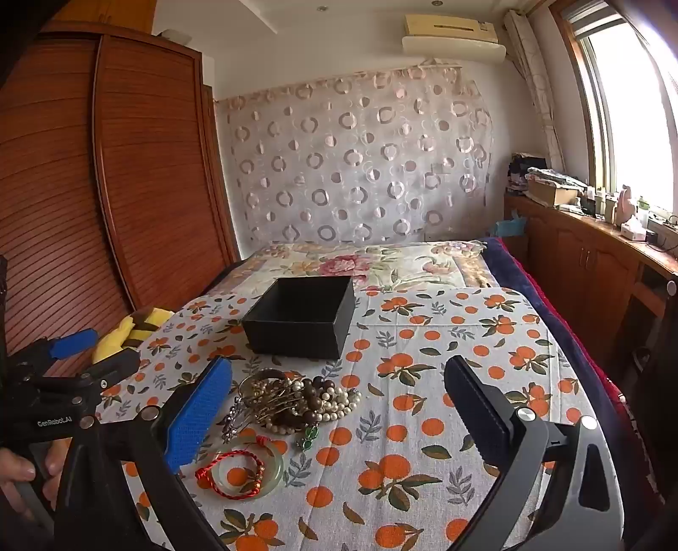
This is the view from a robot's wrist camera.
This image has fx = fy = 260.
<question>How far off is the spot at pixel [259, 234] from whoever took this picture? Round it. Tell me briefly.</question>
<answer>Close to 2.4 m.</answer>
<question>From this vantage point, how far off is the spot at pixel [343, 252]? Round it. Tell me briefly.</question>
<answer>Around 1.5 m.</answer>
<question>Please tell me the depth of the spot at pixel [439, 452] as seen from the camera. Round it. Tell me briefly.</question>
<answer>0.2 m or so.</answer>
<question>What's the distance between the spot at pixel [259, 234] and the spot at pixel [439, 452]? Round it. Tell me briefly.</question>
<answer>2.4 m or so.</answer>
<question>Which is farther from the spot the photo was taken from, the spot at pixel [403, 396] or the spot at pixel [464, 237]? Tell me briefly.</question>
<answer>The spot at pixel [464, 237], I'd say.</answer>
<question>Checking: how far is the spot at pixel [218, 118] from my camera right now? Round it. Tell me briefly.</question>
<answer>That's 1.9 m.</answer>
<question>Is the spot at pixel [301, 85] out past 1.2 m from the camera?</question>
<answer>Yes</answer>
